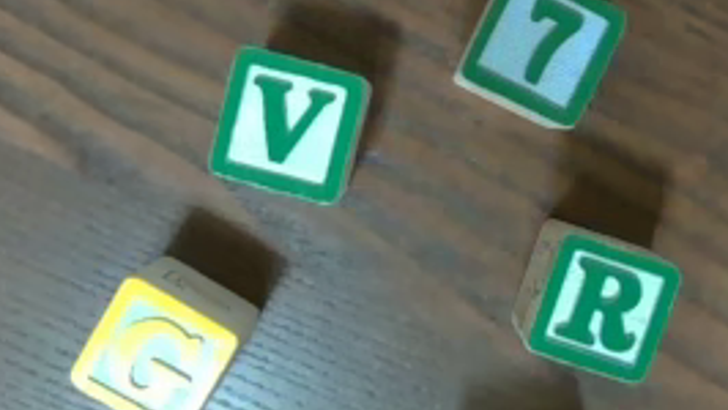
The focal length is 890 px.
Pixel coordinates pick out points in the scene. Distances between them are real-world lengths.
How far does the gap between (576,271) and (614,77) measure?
2.25 inches

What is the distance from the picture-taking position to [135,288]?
0.208m

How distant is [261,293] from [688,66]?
0.416 feet

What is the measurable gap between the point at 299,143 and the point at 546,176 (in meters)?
0.068

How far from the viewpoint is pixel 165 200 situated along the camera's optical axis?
0.237 m

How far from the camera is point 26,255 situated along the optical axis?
0.240 m

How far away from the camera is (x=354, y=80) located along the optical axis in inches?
7.93

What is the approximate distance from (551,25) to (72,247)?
0.442 ft

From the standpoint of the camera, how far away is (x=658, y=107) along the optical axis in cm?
22.8

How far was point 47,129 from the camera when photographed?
237 mm

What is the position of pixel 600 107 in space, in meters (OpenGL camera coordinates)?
(0.062, 0.025, -0.228)

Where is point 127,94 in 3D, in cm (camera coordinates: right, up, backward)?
(-6.0, 2.8, -23.5)

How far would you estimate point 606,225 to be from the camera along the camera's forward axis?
0.231 meters

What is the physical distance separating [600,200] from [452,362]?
58 mm

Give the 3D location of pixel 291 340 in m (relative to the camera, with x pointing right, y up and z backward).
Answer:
(-0.018, -0.036, -0.239)

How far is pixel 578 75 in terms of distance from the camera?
7.81 inches

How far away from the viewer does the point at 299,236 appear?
0.236 metres

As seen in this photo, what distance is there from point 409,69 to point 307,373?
3.33 inches
